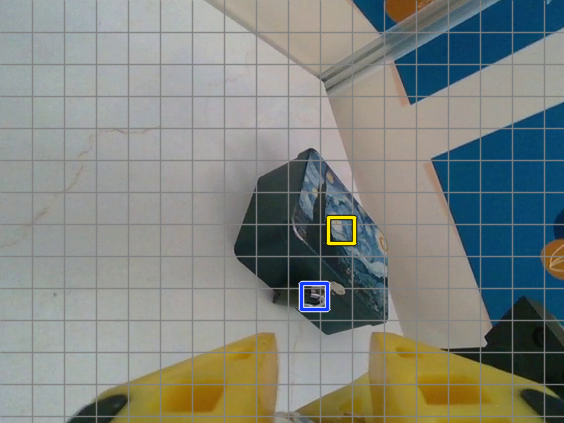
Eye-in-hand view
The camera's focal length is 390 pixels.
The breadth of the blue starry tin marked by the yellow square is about 20.4cm.
